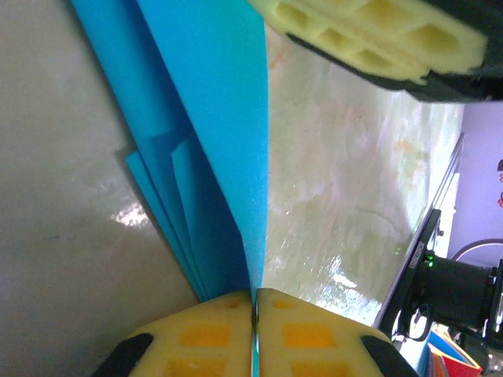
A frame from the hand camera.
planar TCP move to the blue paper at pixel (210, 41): Left: 1.0 cm, up: 6.8 cm
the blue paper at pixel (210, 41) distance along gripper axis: 0.5 cm
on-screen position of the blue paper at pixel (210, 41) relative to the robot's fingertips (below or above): Above
